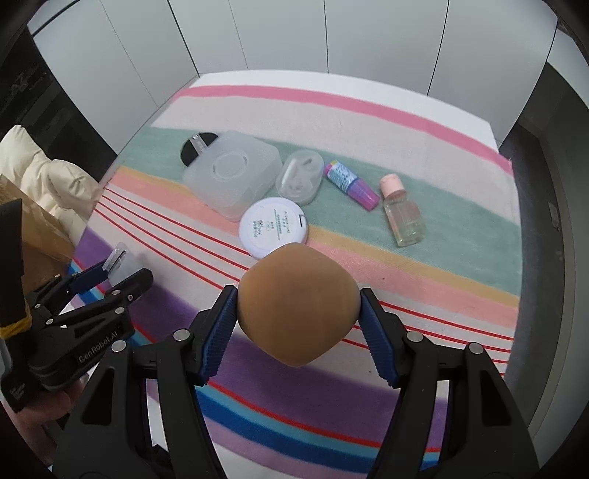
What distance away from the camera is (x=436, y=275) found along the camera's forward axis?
0.166 meters

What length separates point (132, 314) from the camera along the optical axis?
7.05 inches

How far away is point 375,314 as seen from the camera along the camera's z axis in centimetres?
8.9

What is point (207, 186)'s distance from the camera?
0.198m

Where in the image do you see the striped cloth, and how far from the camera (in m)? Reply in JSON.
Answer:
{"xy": [423, 265], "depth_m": 0.170}

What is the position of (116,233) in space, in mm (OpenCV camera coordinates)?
(-227, 3, 221)

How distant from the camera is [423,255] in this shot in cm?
17.4

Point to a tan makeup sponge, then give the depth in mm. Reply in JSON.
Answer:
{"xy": [298, 306], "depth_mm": 102}

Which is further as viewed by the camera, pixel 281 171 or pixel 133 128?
pixel 133 128

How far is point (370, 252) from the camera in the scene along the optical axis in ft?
0.594

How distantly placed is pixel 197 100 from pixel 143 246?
26.0cm

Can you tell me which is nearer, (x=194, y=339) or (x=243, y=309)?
(x=194, y=339)

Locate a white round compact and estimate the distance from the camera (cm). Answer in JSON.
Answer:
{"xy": [272, 227], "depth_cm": 18.2}

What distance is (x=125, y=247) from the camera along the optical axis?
0.170 meters

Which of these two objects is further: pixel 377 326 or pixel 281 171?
pixel 281 171

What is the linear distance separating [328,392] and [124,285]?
0.177 metres

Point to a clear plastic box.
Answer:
(230, 173)

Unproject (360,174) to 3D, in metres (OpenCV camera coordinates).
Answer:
(0.064, -0.056, 0.213)

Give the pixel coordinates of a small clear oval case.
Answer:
(300, 179)

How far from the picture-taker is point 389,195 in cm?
18.0

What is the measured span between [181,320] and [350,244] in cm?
16.4

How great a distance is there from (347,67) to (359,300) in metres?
1.065

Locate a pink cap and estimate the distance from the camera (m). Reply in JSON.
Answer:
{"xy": [391, 185], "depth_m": 0.181}
